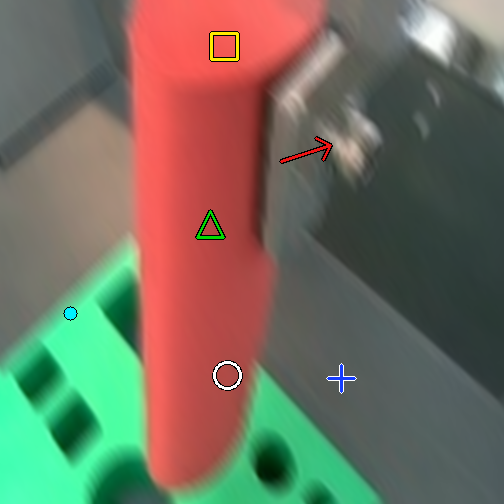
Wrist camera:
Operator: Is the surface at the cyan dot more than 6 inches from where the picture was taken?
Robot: yes
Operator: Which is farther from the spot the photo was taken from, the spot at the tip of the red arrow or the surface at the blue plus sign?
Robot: the surface at the blue plus sign
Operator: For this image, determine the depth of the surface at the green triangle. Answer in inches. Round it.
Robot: about 5 inches
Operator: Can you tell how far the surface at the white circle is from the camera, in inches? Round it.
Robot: about 6 inches
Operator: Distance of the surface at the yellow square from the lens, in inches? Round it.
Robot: about 4 inches
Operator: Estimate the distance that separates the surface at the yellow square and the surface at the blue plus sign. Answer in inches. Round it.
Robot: about 13 inches
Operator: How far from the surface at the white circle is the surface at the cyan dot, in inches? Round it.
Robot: about 10 inches
